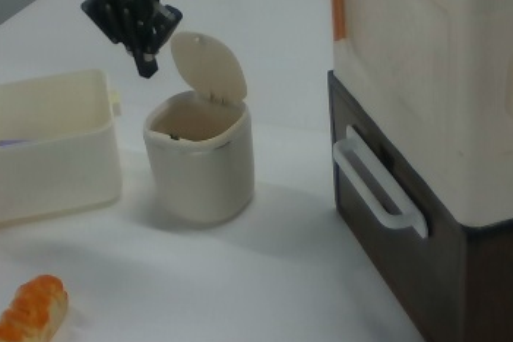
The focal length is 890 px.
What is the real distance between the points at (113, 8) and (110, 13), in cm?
0.8
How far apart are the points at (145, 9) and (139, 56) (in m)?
0.076
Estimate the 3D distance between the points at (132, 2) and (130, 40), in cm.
6.0
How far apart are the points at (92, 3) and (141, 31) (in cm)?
6.9
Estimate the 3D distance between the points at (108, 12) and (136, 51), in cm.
6.0
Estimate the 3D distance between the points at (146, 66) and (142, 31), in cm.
5.2
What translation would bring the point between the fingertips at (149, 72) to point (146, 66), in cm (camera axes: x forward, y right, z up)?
-1.7, -0.2, 0.5
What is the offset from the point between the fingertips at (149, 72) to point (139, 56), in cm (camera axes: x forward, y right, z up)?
-3.0, -1.0, 1.5
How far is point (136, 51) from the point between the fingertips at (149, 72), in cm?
3.7
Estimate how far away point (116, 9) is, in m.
0.958
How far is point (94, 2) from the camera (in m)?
0.988
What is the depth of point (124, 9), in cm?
93.9
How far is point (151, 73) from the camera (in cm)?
101.2
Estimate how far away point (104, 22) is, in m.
0.991
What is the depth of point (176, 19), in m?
0.938
